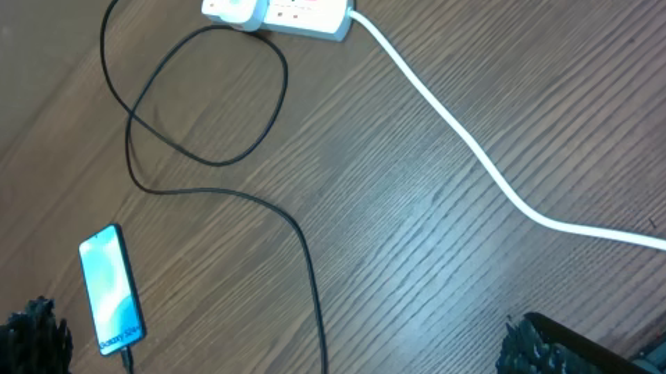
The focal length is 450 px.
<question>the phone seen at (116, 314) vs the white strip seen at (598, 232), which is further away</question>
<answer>It's the phone.</answer>
